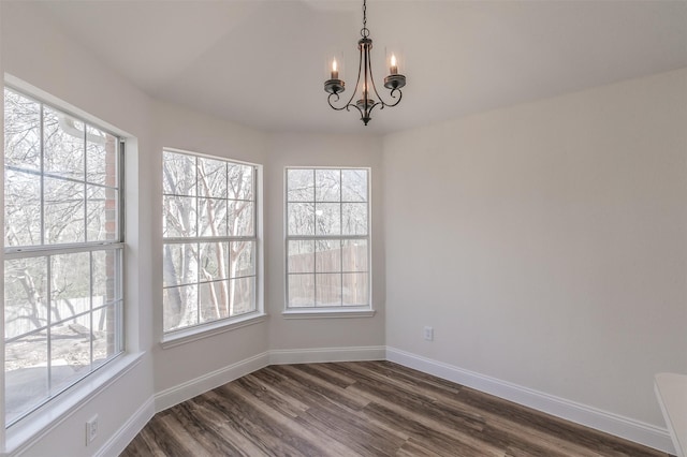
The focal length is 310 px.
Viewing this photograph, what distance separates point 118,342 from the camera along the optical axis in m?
2.12

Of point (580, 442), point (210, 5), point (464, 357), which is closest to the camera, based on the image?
point (210, 5)

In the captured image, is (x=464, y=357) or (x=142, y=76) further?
(x=464, y=357)

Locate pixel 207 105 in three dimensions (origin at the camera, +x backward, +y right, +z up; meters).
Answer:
(-2.54, -1.11, 1.01)

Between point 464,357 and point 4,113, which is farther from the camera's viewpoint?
point 464,357

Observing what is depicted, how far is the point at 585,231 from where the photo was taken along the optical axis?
220cm

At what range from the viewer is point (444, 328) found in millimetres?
2869

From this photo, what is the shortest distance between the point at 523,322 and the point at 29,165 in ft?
10.7

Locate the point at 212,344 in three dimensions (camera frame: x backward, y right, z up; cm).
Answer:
(-270, -114, -101)

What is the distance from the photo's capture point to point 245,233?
304 cm

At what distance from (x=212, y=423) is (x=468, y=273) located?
2.33m

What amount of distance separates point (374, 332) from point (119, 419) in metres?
2.17

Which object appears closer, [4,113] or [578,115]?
[4,113]

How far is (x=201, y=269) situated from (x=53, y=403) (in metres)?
1.27

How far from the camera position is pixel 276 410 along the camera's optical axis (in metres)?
2.36

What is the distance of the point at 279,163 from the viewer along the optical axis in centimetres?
314

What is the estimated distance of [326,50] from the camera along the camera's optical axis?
212cm

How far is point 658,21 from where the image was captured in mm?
1664

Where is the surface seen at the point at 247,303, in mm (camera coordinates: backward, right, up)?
(-3070, -951, -738)

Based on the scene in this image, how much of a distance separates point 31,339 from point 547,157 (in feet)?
11.0

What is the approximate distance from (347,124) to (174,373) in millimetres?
2612

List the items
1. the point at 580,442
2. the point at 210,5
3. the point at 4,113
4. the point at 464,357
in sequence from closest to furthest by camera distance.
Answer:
the point at 4,113
the point at 210,5
the point at 580,442
the point at 464,357

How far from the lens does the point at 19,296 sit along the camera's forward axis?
145 centimetres
